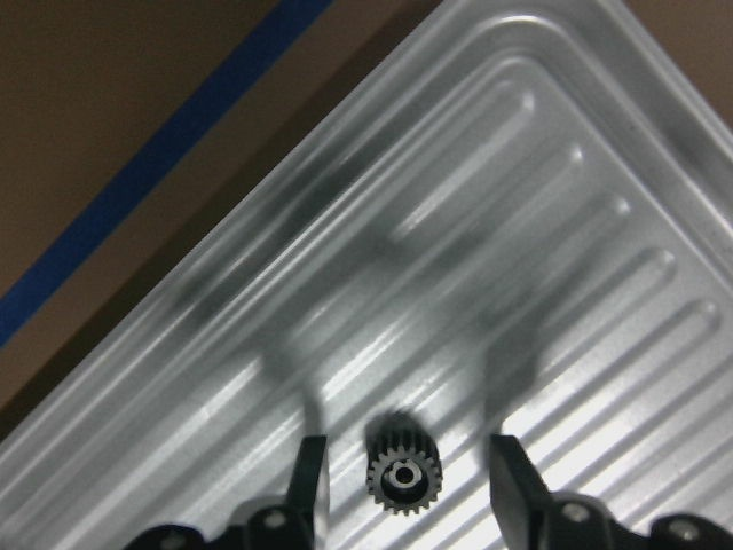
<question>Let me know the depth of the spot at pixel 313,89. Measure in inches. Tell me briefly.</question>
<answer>About 5.8 inches from the camera.</answer>
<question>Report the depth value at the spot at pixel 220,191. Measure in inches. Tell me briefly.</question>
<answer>Roughly 6.0 inches from the viewpoint.</answer>
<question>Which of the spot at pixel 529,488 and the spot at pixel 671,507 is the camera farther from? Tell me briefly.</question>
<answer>That would be the spot at pixel 671,507.</answer>
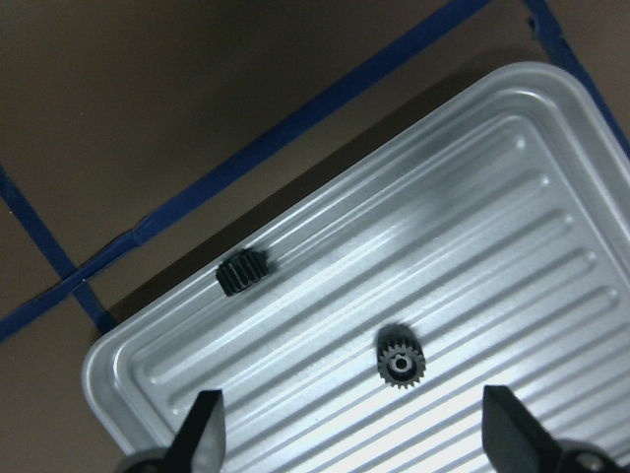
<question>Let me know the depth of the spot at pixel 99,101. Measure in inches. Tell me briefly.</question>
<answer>About 8.3 inches from the camera.</answer>
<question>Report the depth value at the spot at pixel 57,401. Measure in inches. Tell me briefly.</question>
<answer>Roughly 9.4 inches from the viewpoint.</answer>
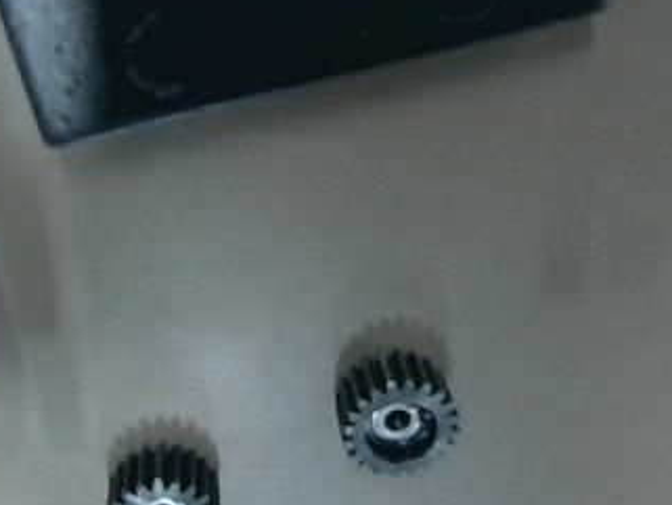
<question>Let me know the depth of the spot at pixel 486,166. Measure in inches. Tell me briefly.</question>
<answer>About 6.8 inches from the camera.</answer>
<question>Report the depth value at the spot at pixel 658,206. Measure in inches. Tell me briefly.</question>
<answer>Roughly 7.1 inches from the viewpoint.</answer>
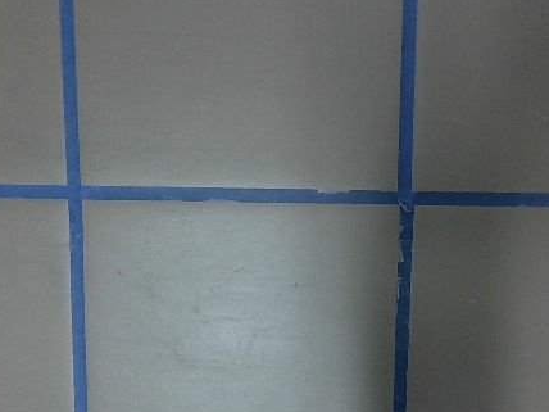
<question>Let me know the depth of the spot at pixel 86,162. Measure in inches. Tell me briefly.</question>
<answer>About 17.6 inches from the camera.</answer>
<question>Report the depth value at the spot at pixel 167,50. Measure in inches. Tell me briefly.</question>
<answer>Roughly 17.1 inches from the viewpoint.</answer>
